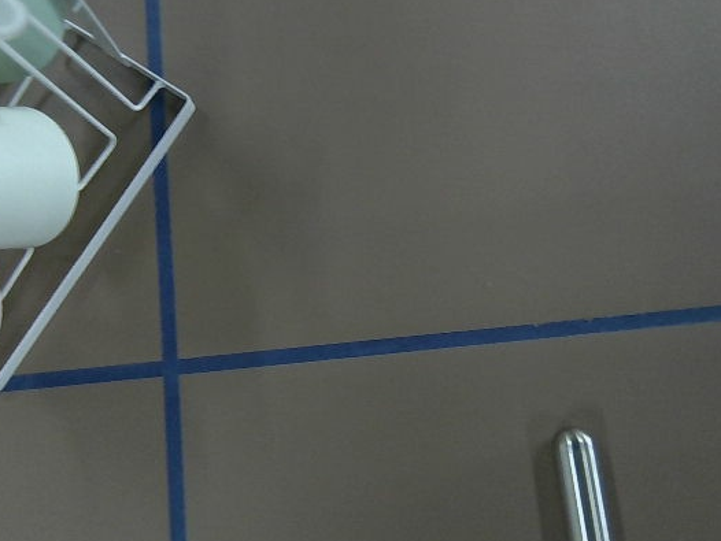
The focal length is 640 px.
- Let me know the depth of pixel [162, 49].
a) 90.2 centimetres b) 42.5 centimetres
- b) 42.5 centimetres
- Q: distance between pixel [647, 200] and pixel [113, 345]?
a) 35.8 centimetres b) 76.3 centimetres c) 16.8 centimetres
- a) 35.8 centimetres
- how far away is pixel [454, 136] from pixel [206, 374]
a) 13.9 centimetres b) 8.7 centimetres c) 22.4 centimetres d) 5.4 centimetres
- c) 22.4 centimetres
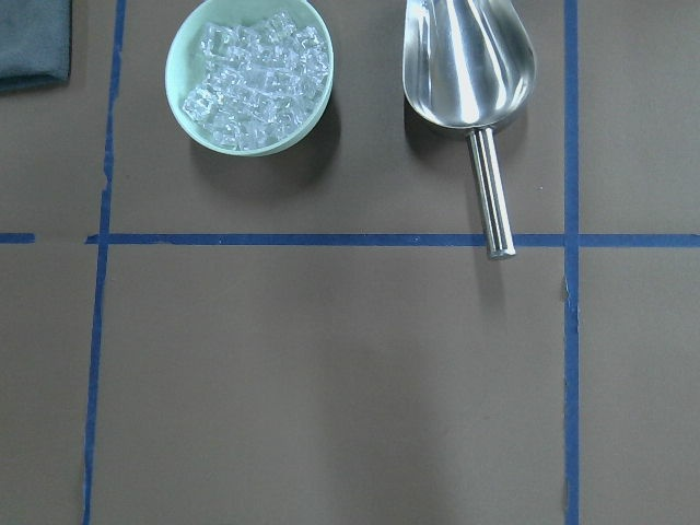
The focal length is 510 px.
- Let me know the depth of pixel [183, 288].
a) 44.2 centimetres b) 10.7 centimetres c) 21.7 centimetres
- a) 44.2 centimetres
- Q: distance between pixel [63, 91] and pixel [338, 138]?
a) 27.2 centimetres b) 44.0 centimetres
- a) 27.2 centimetres
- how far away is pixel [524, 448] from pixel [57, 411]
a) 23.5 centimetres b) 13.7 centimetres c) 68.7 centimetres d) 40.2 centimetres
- d) 40.2 centimetres
